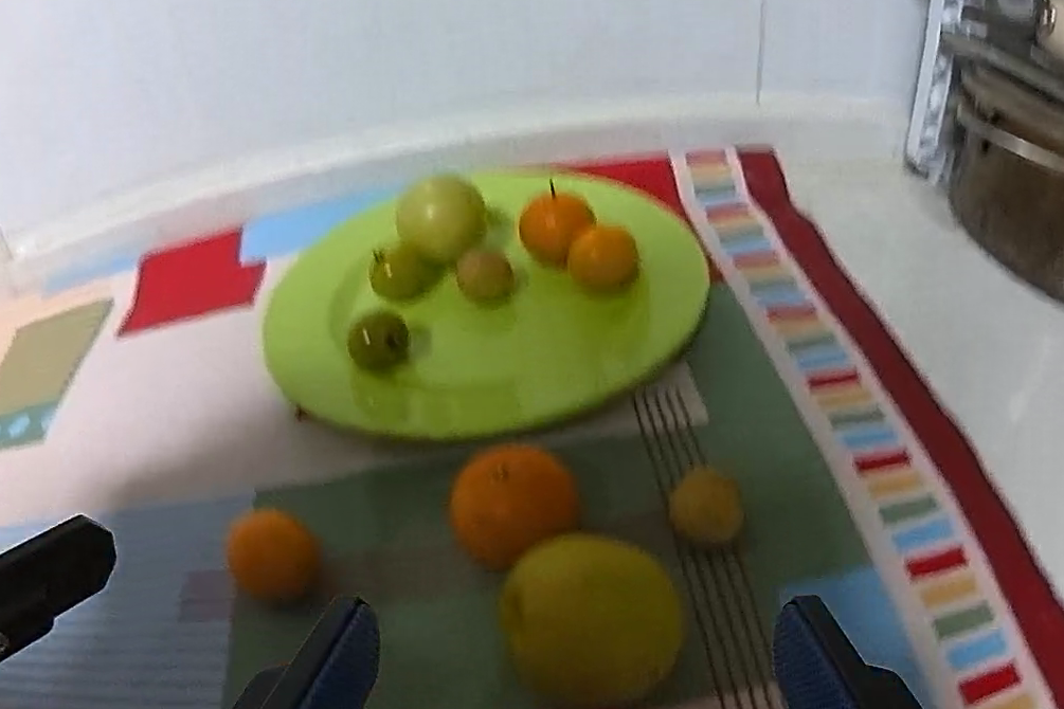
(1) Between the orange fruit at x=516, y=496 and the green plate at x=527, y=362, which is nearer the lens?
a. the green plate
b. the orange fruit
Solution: b
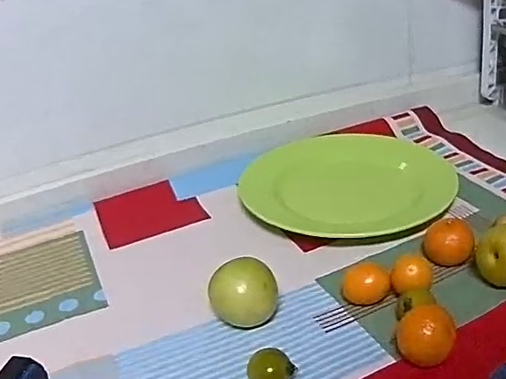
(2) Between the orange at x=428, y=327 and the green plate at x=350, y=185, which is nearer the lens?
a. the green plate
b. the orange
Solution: b
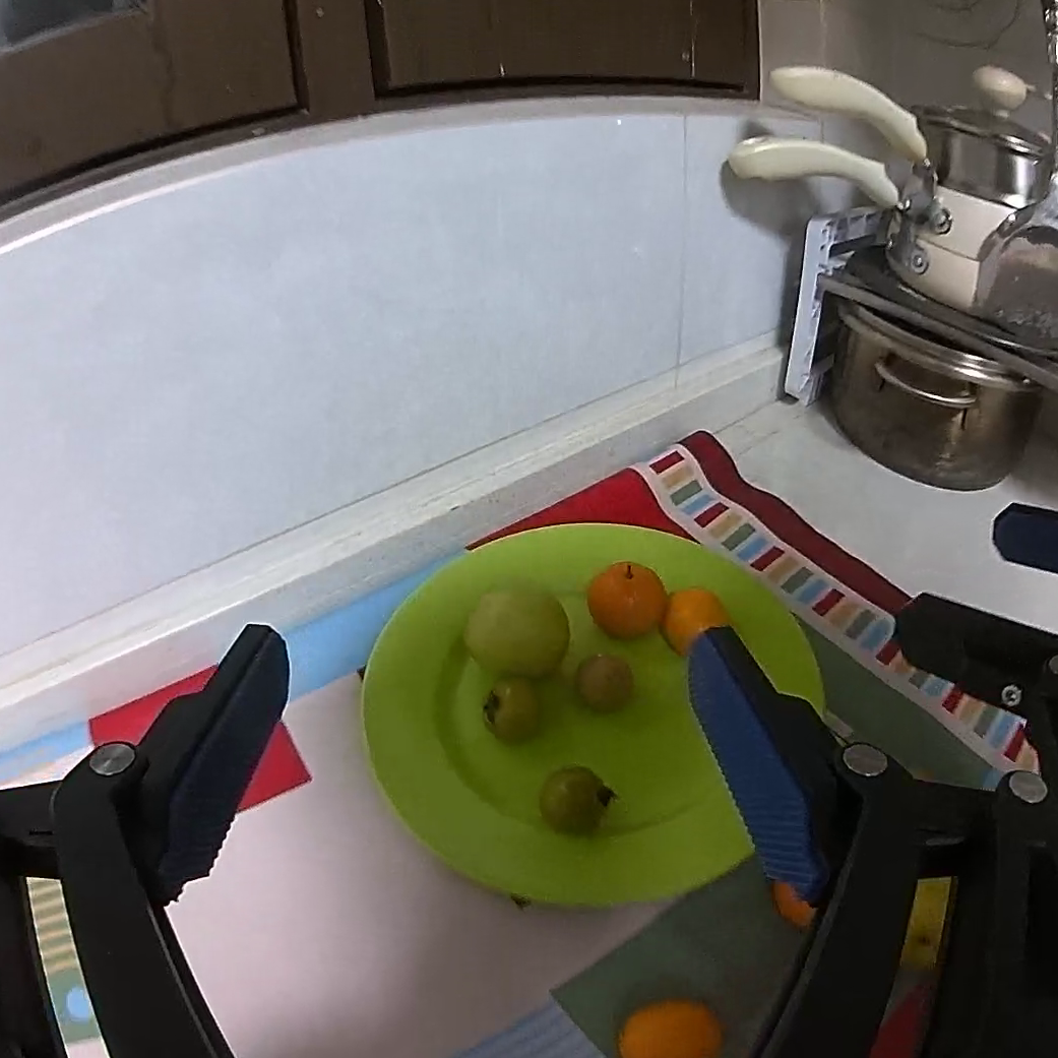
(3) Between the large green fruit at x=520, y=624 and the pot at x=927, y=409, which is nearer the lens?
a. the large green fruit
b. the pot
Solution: a
